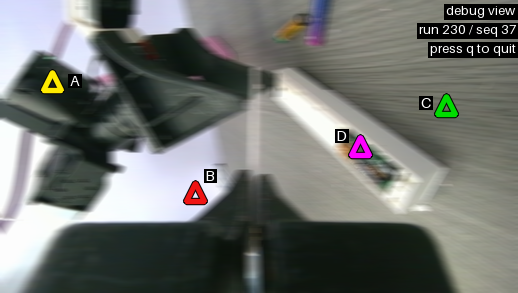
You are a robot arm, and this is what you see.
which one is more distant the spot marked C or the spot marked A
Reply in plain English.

Of the spot marked C and the spot marked A, the one sitting further away is the spot marked A.

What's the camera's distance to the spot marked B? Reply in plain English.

The spot marked B sits 32.3 inches from the camera.

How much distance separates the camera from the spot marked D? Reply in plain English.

In camera coordinates, the spot marked D has a depth of 6.6 inches.

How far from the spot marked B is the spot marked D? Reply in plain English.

The 3D distance between the spot marked D and the spot marked B comes to 28.3 inches.

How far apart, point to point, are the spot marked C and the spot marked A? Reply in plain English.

The real-world distance between the spot marked C and the spot marked A is approximately 12.1 inches.

